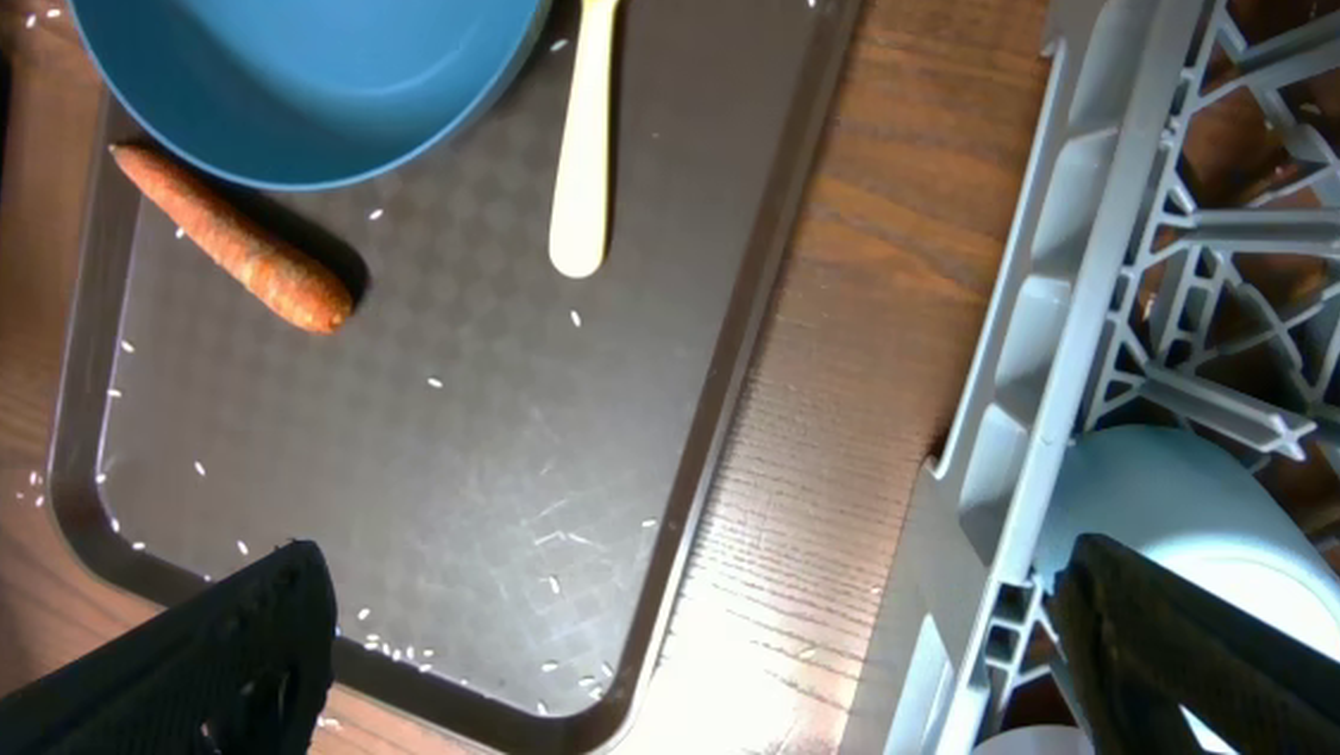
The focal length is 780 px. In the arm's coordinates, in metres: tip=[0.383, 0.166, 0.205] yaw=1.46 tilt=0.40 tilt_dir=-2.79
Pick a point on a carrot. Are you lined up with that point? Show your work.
Carrot: at (284, 277)
Going straight down, the gripper lands at: (783, 371)
Error right in the picture ≈ -0.198 m
Error up in the picture ≈ 0.036 m
Picture right, in the arm's axes = (cos(yaw), sin(yaw)) = (cos(1.46), sin(1.46)) = (0.111, 0.994)
Picture up, in the arm's axes = (-sin(yaw), cos(yaw)) = (-0.994, 0.111)
Move = error right × picture right + error up × picture up = -0.198 × (0.111, 0.994) + 0.036 × (-0.994, 0.111) = (-0.058, -0.193) m
Target = tip + move = (0.383, 0.166) + (-0.058, -0.193) = (0.325, -0.027) m
Distance to move = √((-0.058)² + (-0.193)²) = 0.202 m
Lined up (within 0.02 m)? 0.202 ≥ 0.02, so no
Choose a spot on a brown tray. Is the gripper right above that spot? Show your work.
Brown tray: at (493, 484)
Going straight down, the gripper lands at: (783, 371)
Error right in the picture ≈ -0.122 m
Error up in the picture ≈ -0.053 m
Picture right, in the arm's axes = (cos(yaw), sin(yaw)) = (cos(1.46), sin(1.46)) = (0.111, 0.994)
Picture up, in the arm's axes = (-sin(yaw), cos(yaw)) = (-0.994, 0.111)
Move = error right × picture right + error up × picture up = -0.122 × (0.111, 0.994) + (-0.053) × (-0.994, 0.111) = (0.039, -0.127) m
Target = tip + move = (0.383, 0.166) + (0.039, -0.127) = (0.422, 0.039) m
Distance to move = √(0.039² + (-0.127)²) = 0.133 m
Lined up (within 0.02 m)? 0.133 ≥ 0.02, so no
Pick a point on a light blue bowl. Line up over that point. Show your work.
Light blue bowl: at (310, 27)
Going straight down, the gripper lands at: (783, 371)
Error right in the picture ≈ -0.198 m
Error up in the picture ≈ 0.140 m
Picture right, in the arm's axes = (cos(yaw), sin(yaw)) = (cos(1.46), sin(1.46)) = (0.111, 0.994)
Picture up, in the arm's axes = (-sin(yaw), cos(yaw)) = (-0.994, 0.111)
Move = error right × picture right + error up × picture up = -0.198 × (0.111, 0.994) + 0.140 × (-0.994, 0.111) = (-0.161, -0.181) m
Target = tip + move = (0.383, 0.166) + (-0.161, -0.181) = (0.222, -0.015) m
Distance to move = √((-0.161)² + (-0.181)²) = 0.242 m
Lined up before moving (within 0.02 m)? 0.242 ≥ 0.02, so no
